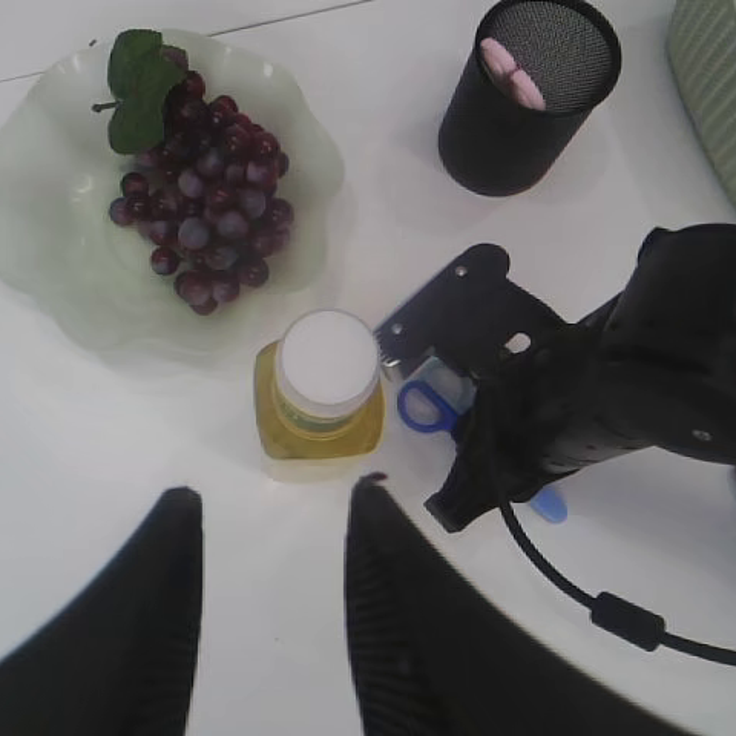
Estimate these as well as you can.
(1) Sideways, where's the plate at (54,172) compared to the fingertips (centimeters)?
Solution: I'd say 14.1 cm left.
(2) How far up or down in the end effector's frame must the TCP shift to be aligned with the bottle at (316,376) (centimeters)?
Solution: Move the gripper 3.9 cm down.
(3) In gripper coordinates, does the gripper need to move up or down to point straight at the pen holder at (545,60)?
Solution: You'd move up.
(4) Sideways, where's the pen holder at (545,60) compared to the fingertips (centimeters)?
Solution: I'd say 16.1 cm right.
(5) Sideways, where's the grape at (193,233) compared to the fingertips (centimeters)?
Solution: I'd say 4.3 cm left.
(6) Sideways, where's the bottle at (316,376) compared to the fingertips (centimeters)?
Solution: I'd say 1.7 cm right.
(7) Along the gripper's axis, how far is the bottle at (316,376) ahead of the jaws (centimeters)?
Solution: Looks like 15.5 cm.
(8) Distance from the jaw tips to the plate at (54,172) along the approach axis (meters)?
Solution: Close to 0.405 m.
